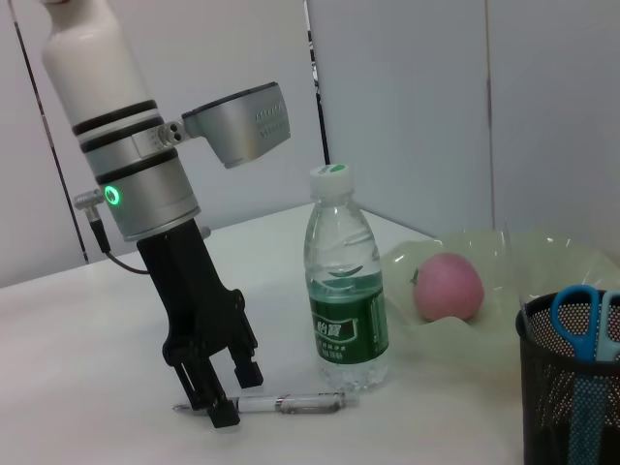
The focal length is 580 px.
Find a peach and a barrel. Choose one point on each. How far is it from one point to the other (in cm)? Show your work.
Peach: at (448, 287), depth ≈ 52.6 cm
Barrel: at (292, 401), depth ≈ 45.9 cm
Gap across the image ≈ 16.0 cm
Depth gap = 52.6 - 45.9 = 6.7 cm
Straight-line distance = √(gap across the image² + depth gap²) = √(16.0² + 6.7²) = 17.3 cm
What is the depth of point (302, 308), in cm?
63.1
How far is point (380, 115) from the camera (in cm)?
80.8
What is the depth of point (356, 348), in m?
0.460
